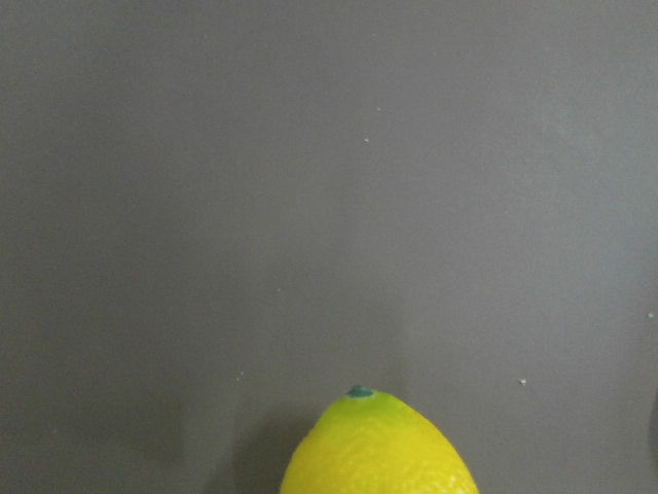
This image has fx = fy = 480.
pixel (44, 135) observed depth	0.180 m
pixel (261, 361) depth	0.184 m
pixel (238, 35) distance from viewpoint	0.199 m
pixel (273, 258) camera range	0.189 m
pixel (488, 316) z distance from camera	0.202 m
